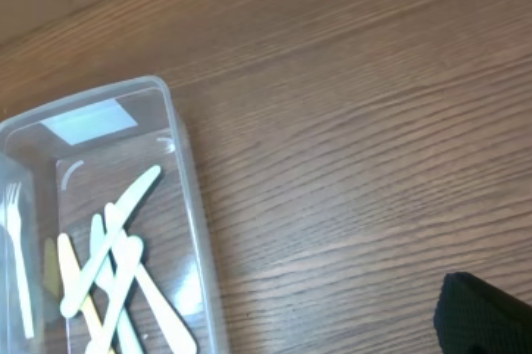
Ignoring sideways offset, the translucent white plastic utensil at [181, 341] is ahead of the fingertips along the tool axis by 239 mm.
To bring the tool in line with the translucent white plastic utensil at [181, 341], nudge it left.
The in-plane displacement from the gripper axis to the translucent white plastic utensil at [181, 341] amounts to 23 mm left and 295 mm down.
